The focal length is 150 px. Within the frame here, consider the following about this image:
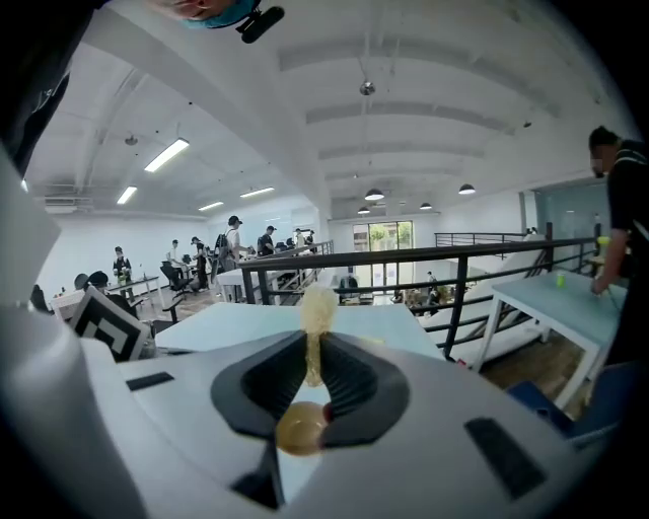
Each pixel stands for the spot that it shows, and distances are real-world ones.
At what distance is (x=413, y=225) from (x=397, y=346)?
21.761ft

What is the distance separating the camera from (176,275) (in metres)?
3.097

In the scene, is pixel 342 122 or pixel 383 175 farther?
pixel 383 175

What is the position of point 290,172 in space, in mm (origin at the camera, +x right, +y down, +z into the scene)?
(-390, -1272, 2076)

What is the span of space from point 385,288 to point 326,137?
153.17 inches

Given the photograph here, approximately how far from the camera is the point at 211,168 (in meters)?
3.438

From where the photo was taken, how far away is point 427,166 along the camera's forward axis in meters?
4.295

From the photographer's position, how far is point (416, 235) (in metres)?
5.674

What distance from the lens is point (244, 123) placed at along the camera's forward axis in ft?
3.058

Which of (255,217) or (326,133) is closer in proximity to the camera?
(326,133)

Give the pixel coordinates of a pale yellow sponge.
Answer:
(316, 304)

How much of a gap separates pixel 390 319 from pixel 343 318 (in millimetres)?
208

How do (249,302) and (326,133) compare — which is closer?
(249,302)

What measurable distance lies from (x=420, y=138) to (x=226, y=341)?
5.384 m

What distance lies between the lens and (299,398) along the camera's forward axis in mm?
292

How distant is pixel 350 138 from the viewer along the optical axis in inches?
127.74

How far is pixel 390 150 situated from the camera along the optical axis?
11.695 feet

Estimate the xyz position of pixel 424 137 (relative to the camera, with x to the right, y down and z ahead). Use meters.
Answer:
(2.861, -3.244, 2.951)
